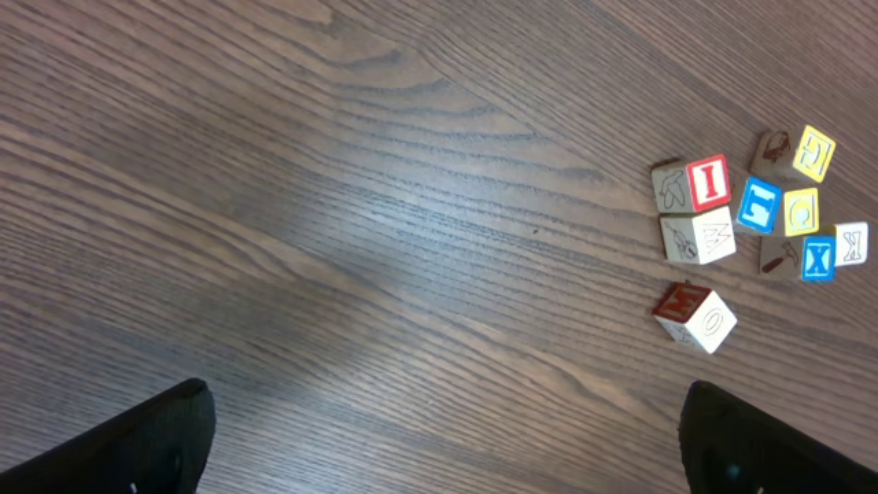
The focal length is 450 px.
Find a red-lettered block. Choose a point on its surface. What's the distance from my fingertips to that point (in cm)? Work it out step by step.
Where the fingertips would meet: pixel (436, 406), depth ≈ 9.5 cm
Red-lettered block: pixel (693, 314), depth ≈ 27.4 cm
Forward = object depth - fingertip depth = 27.4 - 9.5 = 17.9 cm
Right of the fingertips ≈ 15.8 cm
Down from the fingertips ≈ 0.8 cm
Straight-line distance = √(forward² + right² + down²) = √(17.9² + 15.8² + 0.8²) = 23.9 cm
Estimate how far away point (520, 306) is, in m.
0.28
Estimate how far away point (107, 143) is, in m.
0.21
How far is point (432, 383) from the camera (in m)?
0.26
